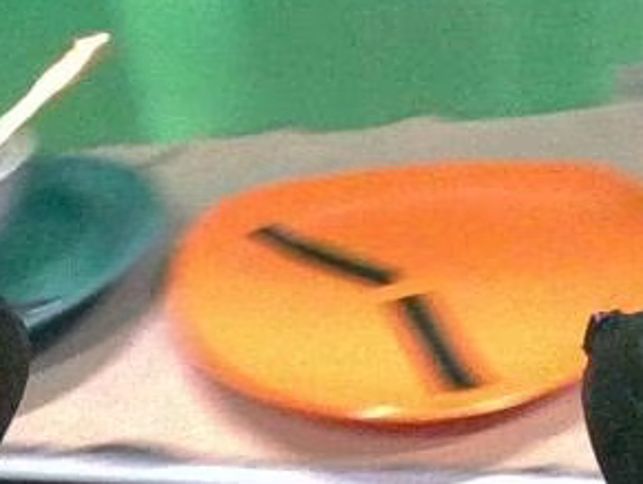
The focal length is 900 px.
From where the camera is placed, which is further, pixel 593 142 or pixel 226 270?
pixel 593 142

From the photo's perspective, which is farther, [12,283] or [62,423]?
[12,283]

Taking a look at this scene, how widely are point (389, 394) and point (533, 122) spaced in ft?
0.910

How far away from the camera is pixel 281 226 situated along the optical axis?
1.529ft

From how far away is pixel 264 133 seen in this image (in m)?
0.600

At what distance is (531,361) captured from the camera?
1.128ft

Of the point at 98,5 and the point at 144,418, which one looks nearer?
the point at 144,418

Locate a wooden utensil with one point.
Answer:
(25, 98)

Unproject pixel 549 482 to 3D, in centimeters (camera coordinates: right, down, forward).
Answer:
(7.0, 7.5, 28.5)

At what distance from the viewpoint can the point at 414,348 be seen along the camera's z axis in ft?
1.196

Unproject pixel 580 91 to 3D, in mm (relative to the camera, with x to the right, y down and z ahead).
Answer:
(153, -90, 557)

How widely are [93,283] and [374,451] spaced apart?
0.517ft

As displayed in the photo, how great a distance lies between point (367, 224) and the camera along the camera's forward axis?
1.509 ft

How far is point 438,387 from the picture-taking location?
0.337 meters

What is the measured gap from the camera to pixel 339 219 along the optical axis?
1.534ft

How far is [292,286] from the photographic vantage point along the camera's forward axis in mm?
417

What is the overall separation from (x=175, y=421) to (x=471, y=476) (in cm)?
11.8

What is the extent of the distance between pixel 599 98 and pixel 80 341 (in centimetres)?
34.1
